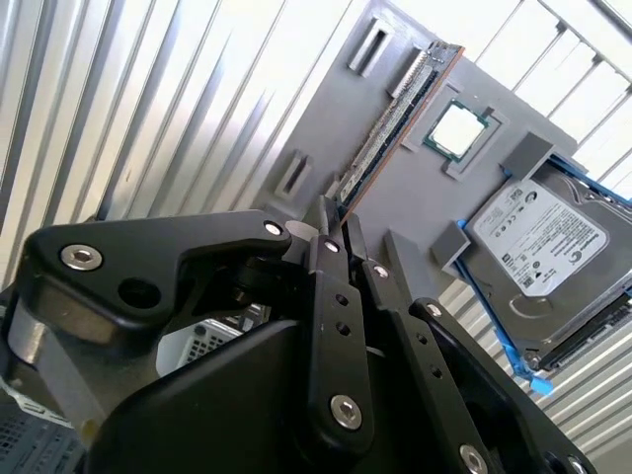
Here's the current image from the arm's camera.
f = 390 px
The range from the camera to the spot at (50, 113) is 12.3 in.
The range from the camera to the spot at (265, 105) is 12.0 in.
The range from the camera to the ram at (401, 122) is 5.5 in.
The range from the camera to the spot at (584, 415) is 19.6 in.
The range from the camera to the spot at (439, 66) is 5.2 in.
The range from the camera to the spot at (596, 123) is 12.3 in.
